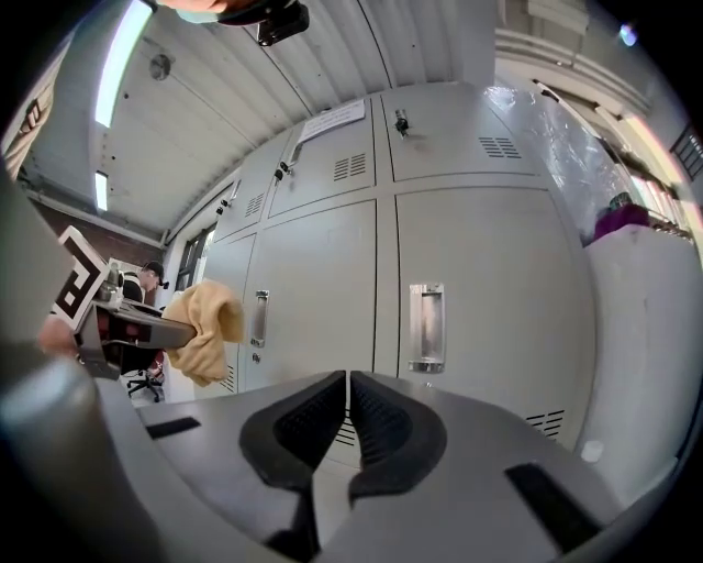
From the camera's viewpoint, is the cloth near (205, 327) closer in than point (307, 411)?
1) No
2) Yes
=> 1) No
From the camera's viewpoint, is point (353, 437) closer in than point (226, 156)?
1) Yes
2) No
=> 1) Yes
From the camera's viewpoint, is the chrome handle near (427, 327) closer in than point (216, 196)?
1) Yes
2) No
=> 1) Yes
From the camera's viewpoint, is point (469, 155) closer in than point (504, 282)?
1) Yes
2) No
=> 2) No
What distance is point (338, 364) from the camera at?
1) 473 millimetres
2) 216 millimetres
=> 2) 216 millimetres
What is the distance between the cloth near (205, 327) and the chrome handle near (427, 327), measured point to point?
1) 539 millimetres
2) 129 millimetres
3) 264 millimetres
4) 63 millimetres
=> 3) 264 millimetres
